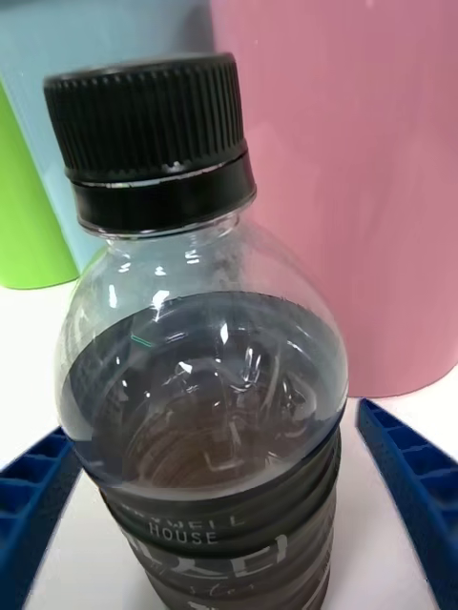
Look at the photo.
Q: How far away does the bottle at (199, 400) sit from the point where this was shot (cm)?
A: About 7.6 cm.
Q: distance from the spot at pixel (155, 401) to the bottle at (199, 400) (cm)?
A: About 0.9 cm.
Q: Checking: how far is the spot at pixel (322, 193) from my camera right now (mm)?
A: About 169 mm.
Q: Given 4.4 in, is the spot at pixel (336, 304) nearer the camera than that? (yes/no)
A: No.
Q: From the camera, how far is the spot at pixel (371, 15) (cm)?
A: About 12.7 cm.
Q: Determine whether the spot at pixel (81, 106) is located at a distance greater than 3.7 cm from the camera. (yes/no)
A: Yes.
